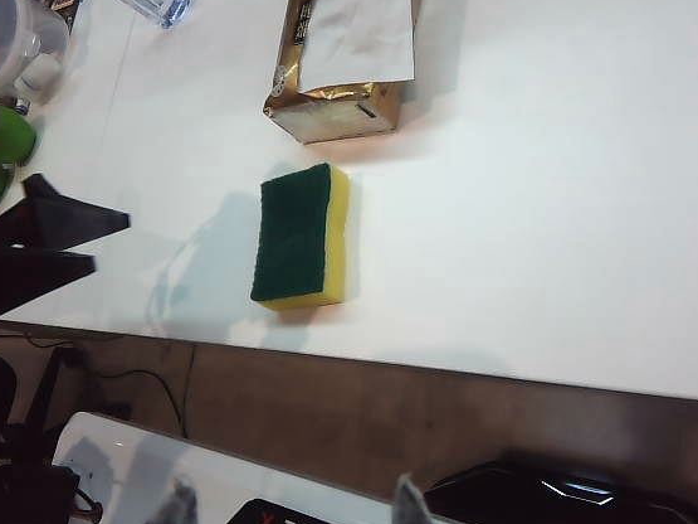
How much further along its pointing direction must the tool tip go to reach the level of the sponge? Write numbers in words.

Thirty-four centimetres

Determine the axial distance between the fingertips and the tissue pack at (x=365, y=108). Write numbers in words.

Thirty-five centimetres

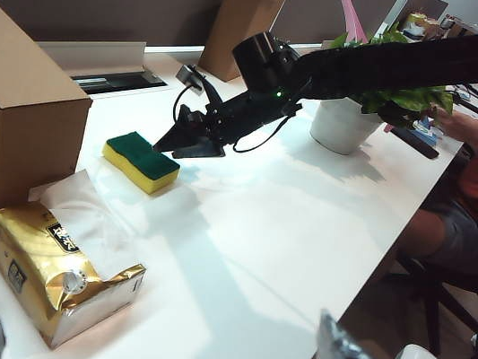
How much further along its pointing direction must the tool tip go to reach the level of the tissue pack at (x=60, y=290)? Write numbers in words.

Twenty centimetres

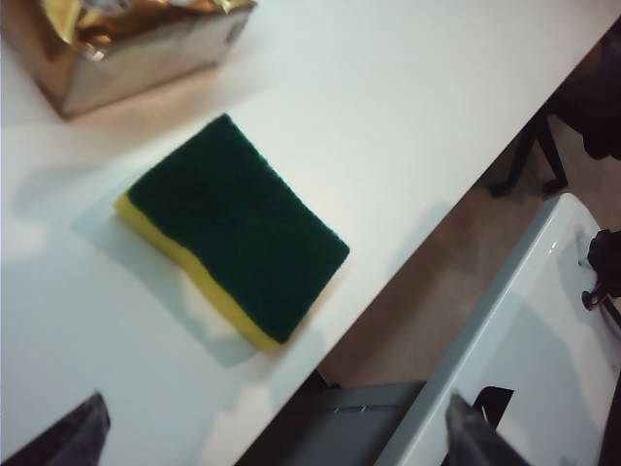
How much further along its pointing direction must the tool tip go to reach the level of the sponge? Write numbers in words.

Thirteen centimetres

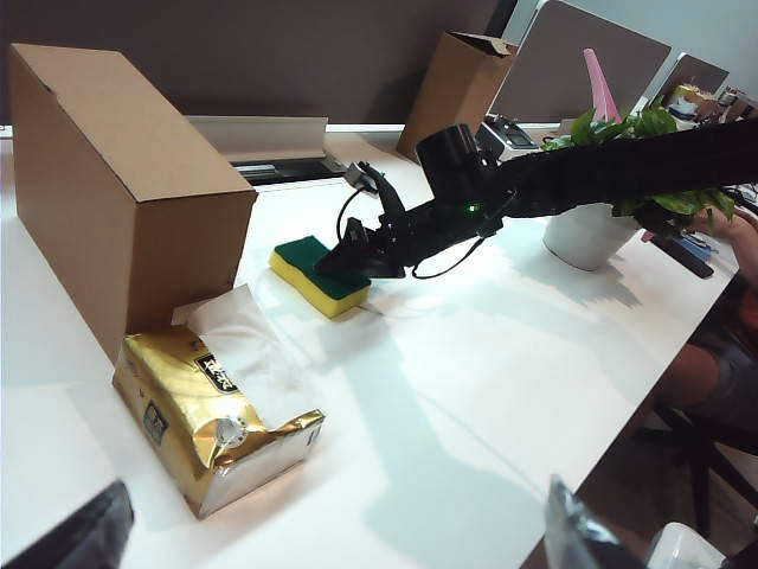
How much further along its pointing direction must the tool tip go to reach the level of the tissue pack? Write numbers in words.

Twenty-one centimetres

